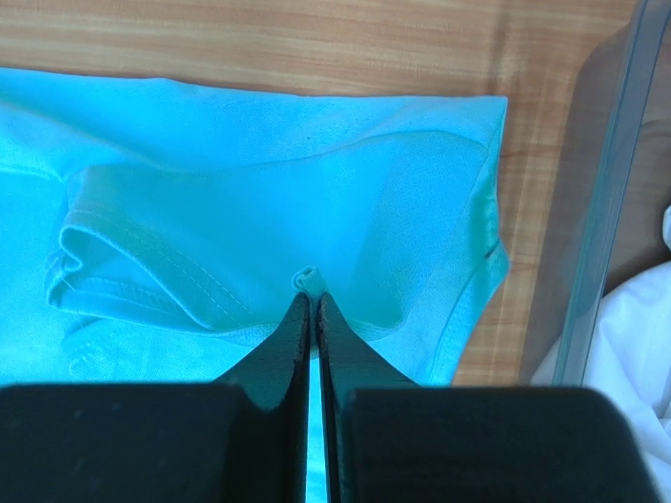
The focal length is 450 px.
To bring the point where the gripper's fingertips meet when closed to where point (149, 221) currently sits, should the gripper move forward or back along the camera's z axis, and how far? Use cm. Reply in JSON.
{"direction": "forward", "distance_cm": 7.3}

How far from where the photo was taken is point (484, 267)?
252 millimetres

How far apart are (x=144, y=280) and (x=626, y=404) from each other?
0.873 ft

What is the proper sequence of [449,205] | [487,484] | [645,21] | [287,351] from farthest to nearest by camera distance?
[449,205]
[645,21]
[287,351]
[487,484]

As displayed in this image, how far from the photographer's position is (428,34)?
23.6 centimetres

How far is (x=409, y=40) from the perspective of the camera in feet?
0.77

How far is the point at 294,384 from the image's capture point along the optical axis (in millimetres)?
79

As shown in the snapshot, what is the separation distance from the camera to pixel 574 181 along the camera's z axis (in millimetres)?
255

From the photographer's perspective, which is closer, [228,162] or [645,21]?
[645,21]

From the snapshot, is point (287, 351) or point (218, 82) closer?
point (287, 351)

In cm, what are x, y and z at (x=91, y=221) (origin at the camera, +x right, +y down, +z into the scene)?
(-11.5, -1.4, 20.8)

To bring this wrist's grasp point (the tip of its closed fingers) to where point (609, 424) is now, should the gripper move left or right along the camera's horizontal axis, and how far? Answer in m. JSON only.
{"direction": "right", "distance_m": 0.025}

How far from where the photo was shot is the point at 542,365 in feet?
0.89

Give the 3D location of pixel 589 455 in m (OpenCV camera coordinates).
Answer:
(0.017, 0.014, 0.031)

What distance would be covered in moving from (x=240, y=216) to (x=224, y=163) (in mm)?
31

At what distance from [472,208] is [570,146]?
6.8 cm

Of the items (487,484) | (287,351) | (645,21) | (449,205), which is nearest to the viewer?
(487,484)

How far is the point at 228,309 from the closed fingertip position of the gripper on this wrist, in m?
0.08

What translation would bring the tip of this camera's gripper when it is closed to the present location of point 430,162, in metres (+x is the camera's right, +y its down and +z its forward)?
(0.054, -0.061, 0.078)

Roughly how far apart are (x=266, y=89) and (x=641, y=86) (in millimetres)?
166

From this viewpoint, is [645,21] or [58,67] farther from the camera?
[58,67]

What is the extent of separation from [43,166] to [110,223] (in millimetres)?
61

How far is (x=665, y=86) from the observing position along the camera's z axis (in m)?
0.25

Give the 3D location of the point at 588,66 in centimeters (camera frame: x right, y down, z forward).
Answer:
(13.5, -9.9, 24.3)

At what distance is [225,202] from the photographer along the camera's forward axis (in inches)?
9.28

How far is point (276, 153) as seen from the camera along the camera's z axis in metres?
0.24

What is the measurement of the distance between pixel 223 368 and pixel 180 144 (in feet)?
0.42
